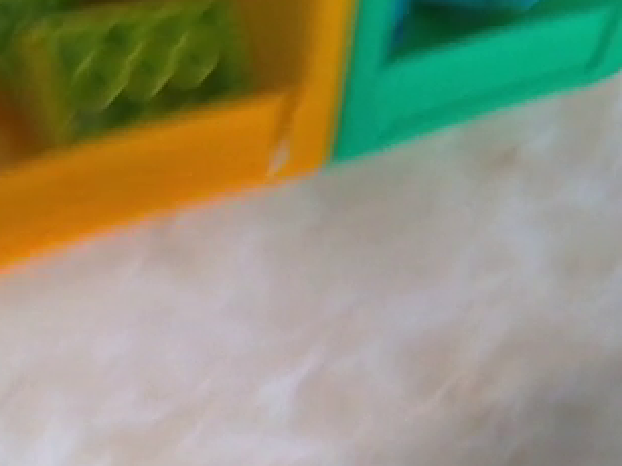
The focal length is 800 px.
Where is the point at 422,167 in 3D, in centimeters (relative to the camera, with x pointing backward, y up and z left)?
(-29.4, 2.3, -3.9)

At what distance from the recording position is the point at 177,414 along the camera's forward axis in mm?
242

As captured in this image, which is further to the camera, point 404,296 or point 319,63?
point 404,296

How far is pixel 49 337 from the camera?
23.0 centimetres

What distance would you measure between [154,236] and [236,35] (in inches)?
2.56

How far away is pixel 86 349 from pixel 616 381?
0.656 ft

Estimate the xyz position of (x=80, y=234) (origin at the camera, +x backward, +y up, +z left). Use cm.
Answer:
(-20.6, 0.0, 6.1)

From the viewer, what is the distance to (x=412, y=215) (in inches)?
11.36

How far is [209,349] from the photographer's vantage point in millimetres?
250

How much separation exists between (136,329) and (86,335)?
0.052ft

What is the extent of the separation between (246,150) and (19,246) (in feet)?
0.22

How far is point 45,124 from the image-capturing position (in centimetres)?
21.1

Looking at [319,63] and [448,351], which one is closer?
[319,63]

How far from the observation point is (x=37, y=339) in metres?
0.23

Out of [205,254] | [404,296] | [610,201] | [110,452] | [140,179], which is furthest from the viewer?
[610,201]

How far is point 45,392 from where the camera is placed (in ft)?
0.74

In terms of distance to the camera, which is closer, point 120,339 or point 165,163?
point 165,163

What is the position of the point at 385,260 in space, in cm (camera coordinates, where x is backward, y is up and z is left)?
(-28.1, -1.0, -2.5)

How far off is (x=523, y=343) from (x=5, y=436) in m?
0.18

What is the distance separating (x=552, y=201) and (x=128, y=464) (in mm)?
185

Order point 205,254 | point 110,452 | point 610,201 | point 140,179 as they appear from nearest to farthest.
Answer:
point 140,179 → point 110,452 → point 205,254 → point 610,201

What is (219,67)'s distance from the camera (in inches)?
9.34

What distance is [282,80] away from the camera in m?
0.23
